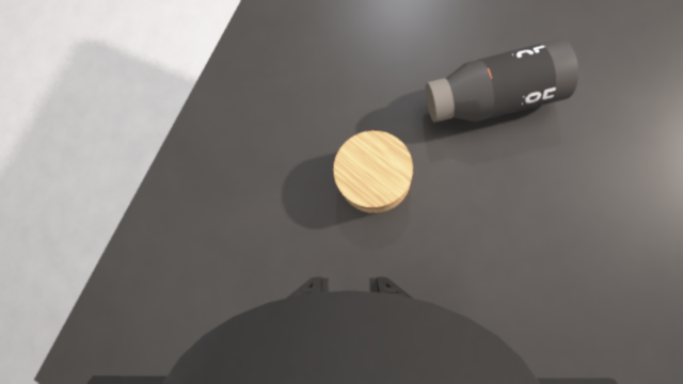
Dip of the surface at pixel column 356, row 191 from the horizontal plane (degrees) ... 0
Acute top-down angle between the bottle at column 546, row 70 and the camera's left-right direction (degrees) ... 12
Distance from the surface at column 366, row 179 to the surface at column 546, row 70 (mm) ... 143
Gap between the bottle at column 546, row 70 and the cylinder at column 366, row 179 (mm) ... 31
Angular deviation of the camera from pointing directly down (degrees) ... 14
